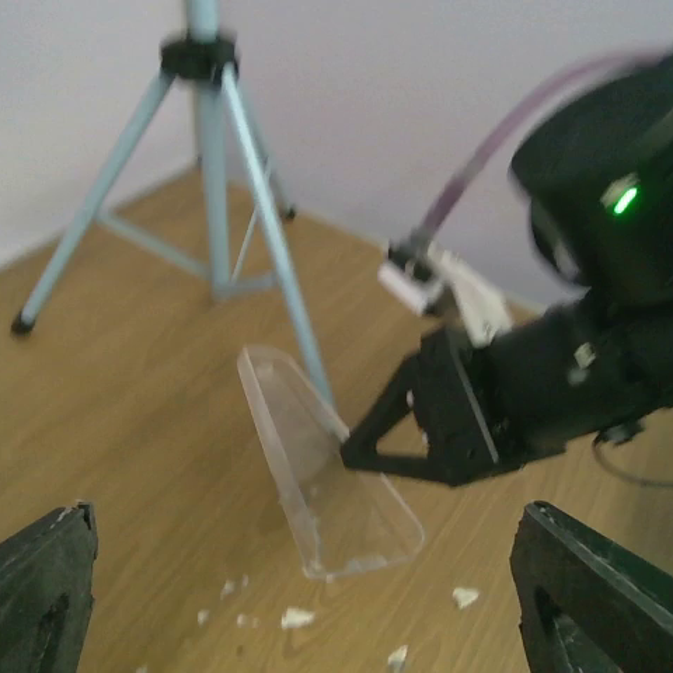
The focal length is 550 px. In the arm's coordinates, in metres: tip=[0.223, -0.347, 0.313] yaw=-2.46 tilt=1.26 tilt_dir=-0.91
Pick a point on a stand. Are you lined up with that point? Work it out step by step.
Stand: pixel (201, 56)
Spot straight below the gripper: below the picture
Error right in the picture ≈ -0.065 m
Error up in the picture ≈ 0.369 m
Picture right, in the arm's axes = (cos(yaw), sin(yaw)) = (cos(-2.46), sin(-2.46)) = (-0.777, -0.630)
Picture up, in the arm's axes = (-sin(yaw), cos(yaw)) = (0.630, -0.777)
Move = error right × picture right + error up × picture up = -0.065 × (-0.777, -0.630) + 0.369 × (0.630, -0.777) = (0.283, -0.246) m
New position = tip + move = (0.223, -0.347) + (0.283, -0.246) = (0.506, -0.593) m
Distance to move = √(0.283² + (-0.246)²) = 0.375 m
Lined up (within 0.02 m)? 0.375 ≥ 0.02, so no
